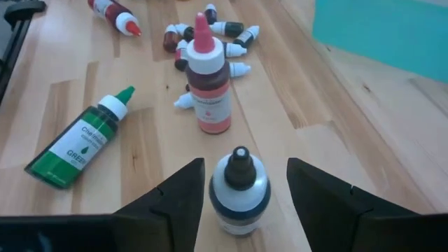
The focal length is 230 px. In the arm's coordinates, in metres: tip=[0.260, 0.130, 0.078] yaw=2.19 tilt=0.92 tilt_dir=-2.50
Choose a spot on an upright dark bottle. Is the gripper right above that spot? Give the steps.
Upright dark bottle: pixel (239, 188)
Going straight down, the gripper lands at: (246, 169)
Offset right in the picture ≈ -0.003 m
Offset up in the picture ≈ -0.006 m
Picture right, in the arm's axes = (cos(yaw), sin(yaw)) = (cos(2.19), sin(2.19)) = (-0.580, 0.814)
Picture up, in the arm's axes = (-sin(yaw), cos(yaw)) = (-0.814, -0.580)
Move = offset right * picture right + offset up * picture up = -0.003 * (-0.580, 0.814) + (-0.006) * (-0.814, -0.580) = (0.007, 0.001) m
New position = tip + move = (0.260, 0.130) + (0.007, 0.001) = (0.267, 0.131) m
Distance to move = sqrt(0.007^2 + 0.001^2) = 0.007 m
Lined up (within 0.02 m)? 0.007 < 0.02, so yes
